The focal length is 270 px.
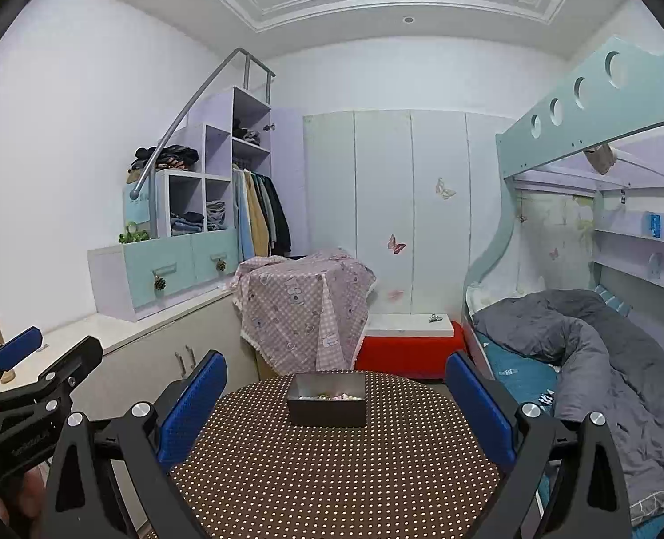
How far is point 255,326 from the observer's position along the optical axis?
135.6 centimetres

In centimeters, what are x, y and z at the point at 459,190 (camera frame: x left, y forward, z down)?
(-85.4, 165.3, -53.8)

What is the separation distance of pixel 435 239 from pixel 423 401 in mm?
1444

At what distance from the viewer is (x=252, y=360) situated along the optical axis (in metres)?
1.42

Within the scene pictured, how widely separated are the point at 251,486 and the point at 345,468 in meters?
0.15

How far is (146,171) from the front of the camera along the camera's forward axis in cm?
86.8

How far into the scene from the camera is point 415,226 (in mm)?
1780

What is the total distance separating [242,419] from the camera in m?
0.47

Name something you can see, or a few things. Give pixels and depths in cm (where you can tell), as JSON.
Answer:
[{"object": "cloth-draped box", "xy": [303, 311], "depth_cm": 126.4}, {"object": "red-and-white chest", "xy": [410, 346], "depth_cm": 156.7}, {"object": "grey duvet", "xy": [603, 355]}, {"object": "dark rectangular tray", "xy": [326, 404], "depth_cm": 43.4}, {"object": "brown polka-dot cloth", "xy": [336, 475], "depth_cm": 33.0}]

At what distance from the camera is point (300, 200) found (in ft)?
6.12

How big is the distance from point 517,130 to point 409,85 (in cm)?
85.0

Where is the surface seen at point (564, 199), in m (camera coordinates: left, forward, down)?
(-1.693, 1.414, -0.529)

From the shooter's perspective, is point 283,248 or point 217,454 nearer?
point 217,454

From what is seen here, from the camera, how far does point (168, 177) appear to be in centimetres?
100.0

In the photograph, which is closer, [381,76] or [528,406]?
[528,406]

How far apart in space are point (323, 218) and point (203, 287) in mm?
1002

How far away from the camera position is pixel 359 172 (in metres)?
1.80

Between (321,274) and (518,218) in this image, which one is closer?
(321,274)
